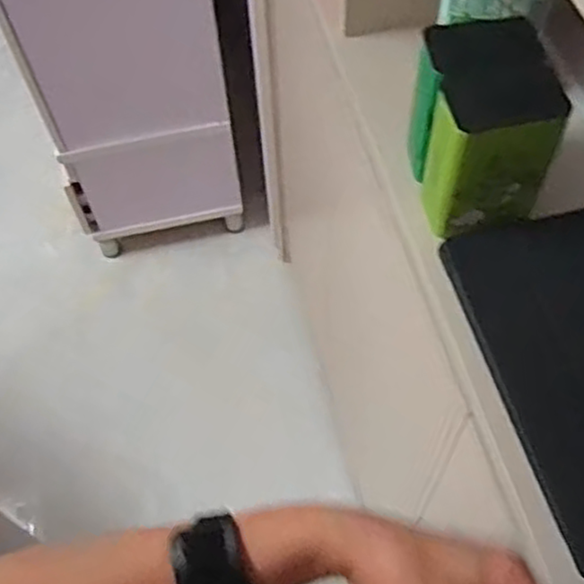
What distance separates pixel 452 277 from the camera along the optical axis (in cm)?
63.0

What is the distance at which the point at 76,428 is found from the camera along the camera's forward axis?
4.963 ft

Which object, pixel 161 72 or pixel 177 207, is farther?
pixel 177 207

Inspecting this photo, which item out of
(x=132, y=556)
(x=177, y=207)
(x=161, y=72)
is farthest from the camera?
(x=177, y=207)

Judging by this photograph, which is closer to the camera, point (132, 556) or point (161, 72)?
point (132, 556)

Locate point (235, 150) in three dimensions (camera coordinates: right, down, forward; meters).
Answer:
(-0.124, -0.310, 1.588)

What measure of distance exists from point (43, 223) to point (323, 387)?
77.6 centimetres

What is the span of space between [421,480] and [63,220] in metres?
1.020

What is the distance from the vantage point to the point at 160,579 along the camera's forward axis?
0.389 meters

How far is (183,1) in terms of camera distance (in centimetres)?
129.2

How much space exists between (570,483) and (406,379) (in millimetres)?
804

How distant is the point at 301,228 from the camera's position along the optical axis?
5.424 feet

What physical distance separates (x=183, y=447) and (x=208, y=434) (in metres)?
0.060

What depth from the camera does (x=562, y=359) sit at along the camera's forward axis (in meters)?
0.604

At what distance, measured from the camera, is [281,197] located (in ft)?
5.336

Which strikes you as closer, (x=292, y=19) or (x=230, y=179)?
(x=292, y=19)

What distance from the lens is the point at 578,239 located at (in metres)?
0.639

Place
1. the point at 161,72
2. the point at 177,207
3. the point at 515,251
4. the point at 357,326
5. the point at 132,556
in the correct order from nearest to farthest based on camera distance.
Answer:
the point at 132,556 < the point at 515,251 < the point at 161,72 < the point at 357,326 < the point at 177,207

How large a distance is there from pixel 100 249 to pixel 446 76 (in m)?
1.300

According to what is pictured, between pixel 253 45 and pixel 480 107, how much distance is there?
80.6cm

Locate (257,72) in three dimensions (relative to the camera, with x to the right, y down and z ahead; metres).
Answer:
(-0.062, -0.398, 1.319)

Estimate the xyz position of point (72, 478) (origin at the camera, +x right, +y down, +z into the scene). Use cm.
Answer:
(-46.5, 39.4, 150.0)

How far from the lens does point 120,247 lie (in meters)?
1.751
